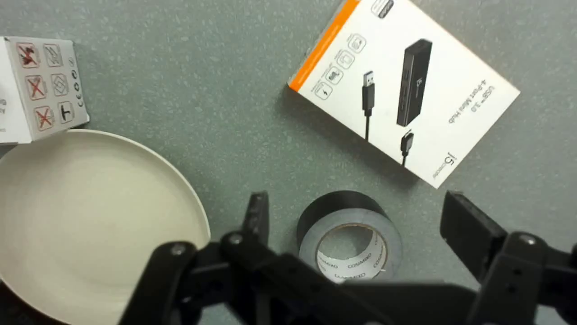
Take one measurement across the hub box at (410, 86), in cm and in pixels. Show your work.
Physical size ~ 19.3 cm
Edge pixels: (327, 29), (482, 136)
Apparent size = sqrt((482 - 327)**2 + (136 - 29)**2) = 188 px
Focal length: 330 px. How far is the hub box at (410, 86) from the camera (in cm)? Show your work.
Depth = focal length * physical size / apparent size = 330 * 19.3 / 188 = 33.9 cm
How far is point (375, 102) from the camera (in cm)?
32.7
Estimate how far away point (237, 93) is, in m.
0.36
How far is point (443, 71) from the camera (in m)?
0.32
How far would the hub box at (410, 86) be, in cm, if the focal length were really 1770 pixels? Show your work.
Depth = focal length * physical size / apparent size = 1770 * 19.3 / 188 = 181.7 cm
